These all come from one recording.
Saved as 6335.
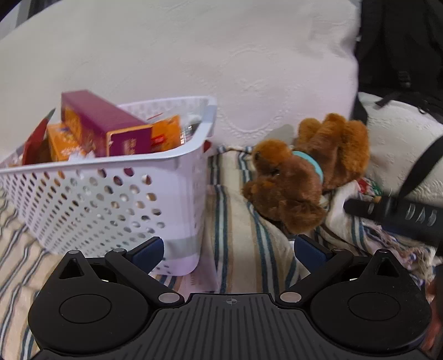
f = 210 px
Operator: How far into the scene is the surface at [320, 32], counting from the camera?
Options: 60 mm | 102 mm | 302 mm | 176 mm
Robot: 302 mm
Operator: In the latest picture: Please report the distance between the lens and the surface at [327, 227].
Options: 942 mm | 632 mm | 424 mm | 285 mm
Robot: 285 mm
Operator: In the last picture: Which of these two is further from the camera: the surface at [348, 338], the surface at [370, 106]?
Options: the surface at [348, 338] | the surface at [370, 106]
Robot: the surface at [370, 106]
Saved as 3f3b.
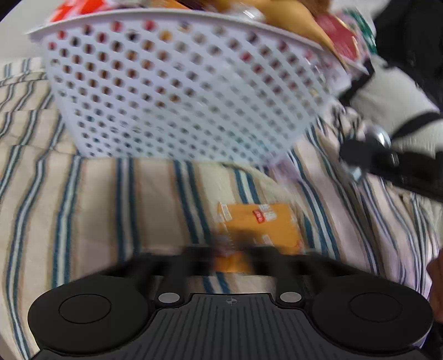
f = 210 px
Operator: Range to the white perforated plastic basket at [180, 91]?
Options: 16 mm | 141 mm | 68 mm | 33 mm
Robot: 141 mm
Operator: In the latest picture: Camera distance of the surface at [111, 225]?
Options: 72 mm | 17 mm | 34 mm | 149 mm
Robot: 149 mm
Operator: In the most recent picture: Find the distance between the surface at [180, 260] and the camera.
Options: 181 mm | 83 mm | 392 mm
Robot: 83 mm
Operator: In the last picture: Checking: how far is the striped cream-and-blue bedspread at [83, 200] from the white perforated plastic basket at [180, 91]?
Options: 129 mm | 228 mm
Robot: 129 mm
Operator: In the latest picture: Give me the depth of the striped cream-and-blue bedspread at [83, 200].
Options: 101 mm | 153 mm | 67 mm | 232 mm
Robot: 153 mm
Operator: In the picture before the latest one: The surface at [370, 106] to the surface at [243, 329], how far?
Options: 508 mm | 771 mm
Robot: 508 mm
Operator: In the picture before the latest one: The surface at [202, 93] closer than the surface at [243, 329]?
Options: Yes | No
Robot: No
